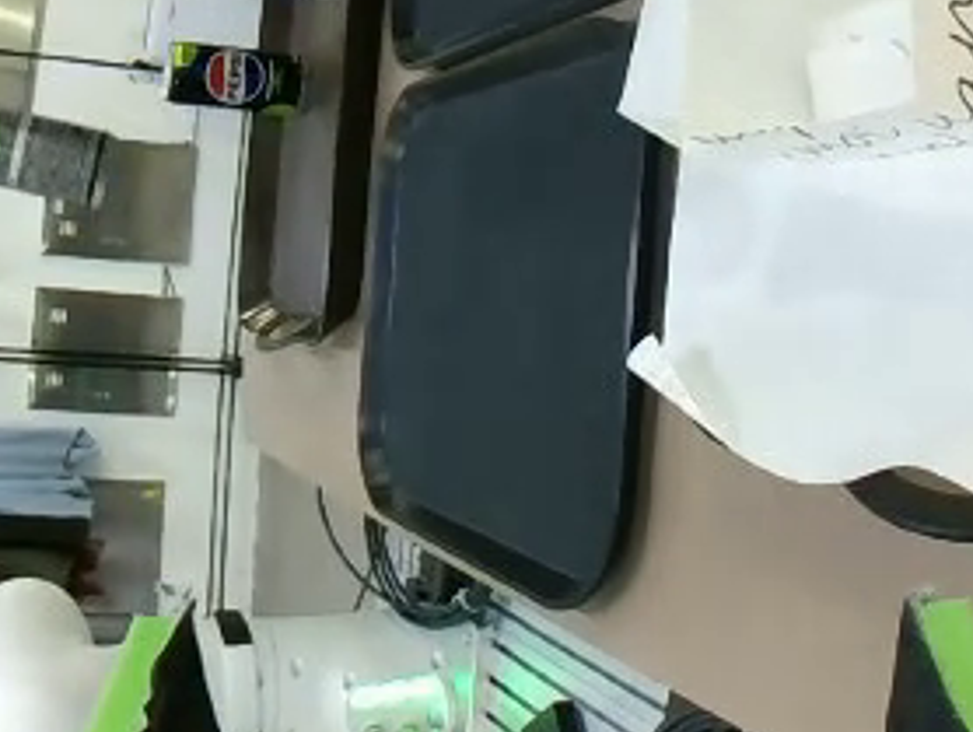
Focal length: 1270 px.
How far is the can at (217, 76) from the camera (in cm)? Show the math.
Real span ~ 10.9 cm
Edges: (171, 73), (300, 83)
Span in pixels = sqrt((300 - 171)**2 + (83 - 73)**2) = 129 px
Depth = focal length * real span / span in pixels = 1270 * 10.9 / 129 = 107.3 cm
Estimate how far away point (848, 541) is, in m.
0.399
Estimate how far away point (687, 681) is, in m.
0.474
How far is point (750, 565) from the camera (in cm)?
44.8
